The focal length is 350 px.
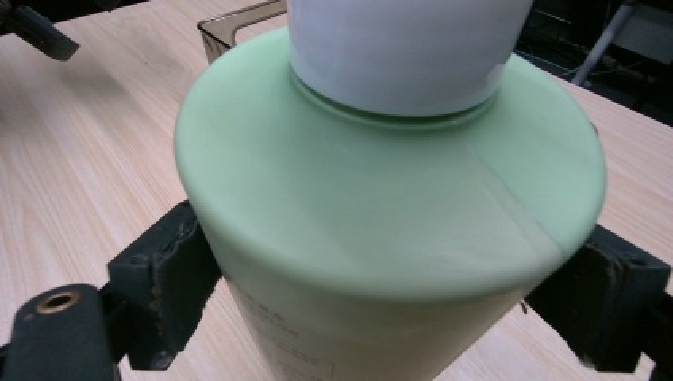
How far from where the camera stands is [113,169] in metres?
0.293

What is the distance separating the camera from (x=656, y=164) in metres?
0.334

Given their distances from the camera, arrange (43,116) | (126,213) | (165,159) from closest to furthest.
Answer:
1. (126,213)
2. (165,159)
3. (43,116)

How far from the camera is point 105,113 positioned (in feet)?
1.115

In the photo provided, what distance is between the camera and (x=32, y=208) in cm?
26.3

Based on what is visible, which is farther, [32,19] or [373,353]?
[32,19]

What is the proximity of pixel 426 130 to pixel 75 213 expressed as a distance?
11.71 inches

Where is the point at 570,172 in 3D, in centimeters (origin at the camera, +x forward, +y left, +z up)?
(6.0, -4.1, 0.3)

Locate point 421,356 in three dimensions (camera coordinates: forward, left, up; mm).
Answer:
(65, -16, -31)

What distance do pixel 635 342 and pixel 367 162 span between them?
2.43 inches

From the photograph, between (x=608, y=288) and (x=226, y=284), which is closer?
(x=608, y=288)

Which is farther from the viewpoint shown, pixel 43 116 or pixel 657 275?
pixel 43 116

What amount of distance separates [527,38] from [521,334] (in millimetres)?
2018

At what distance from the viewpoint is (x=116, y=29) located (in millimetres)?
454

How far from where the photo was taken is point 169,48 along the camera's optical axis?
42.8 centimetres

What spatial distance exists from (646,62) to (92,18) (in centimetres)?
192.0

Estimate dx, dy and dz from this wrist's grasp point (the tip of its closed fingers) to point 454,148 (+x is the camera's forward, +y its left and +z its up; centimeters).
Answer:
(-5.5, -1.1, 1.3)

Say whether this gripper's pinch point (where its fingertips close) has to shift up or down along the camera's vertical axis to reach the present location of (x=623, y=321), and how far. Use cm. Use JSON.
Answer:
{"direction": "down", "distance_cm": 1.8}

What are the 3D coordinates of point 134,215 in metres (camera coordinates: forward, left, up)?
(0.264, 0.155, -0.019)

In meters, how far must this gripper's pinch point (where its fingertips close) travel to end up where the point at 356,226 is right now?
0.063

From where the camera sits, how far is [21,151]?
11.88 inches

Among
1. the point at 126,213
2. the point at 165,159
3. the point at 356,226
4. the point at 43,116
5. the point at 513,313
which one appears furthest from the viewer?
the point at 43,116

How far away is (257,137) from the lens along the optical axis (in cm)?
5.9

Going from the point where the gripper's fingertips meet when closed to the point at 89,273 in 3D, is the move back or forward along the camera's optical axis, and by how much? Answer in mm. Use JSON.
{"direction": "forward", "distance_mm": 119}

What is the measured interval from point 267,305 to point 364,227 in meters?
0.024

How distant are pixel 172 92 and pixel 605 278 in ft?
1.301

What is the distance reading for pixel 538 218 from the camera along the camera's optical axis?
0.176 feet
